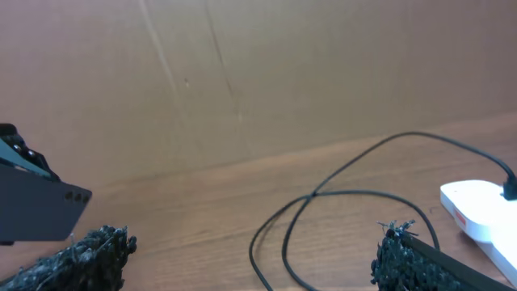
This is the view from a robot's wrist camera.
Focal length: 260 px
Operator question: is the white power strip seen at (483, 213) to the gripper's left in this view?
no
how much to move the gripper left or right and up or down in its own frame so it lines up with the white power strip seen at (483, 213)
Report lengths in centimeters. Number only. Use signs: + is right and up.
[23.3, -10.5]
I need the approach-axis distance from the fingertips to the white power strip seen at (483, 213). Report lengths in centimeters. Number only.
14.3
